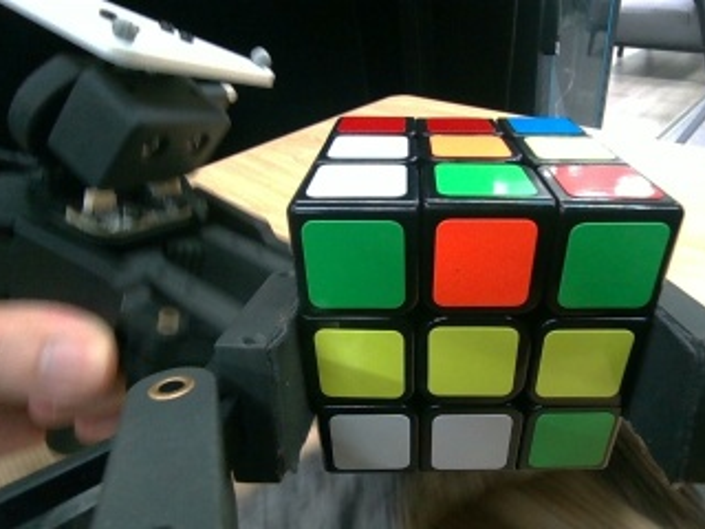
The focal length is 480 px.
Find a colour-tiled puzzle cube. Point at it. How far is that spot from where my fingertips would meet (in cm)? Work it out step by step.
Where the fingertips would meet: pixel (459, 292), depth ~ 11.2 cm
Colour-tiled puzzle cube: pixel (483, 234), depth ~ 7.3 cm
Forward = object depth - fingertip depth = 7.3 - 11.2 = -3.9 cm
Right of the fingertips ~ 0.1 cm
Down from the fingertips ~ -1.1 cm
Distance = sqrt(forward**2 + right**2 + down**2) = sqrt((-3.9)**2 + 0.1**2 + (-1.1)**2) = 4.1 cm
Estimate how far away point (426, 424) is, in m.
0.09
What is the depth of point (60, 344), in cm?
12.5
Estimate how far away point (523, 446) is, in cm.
9.3
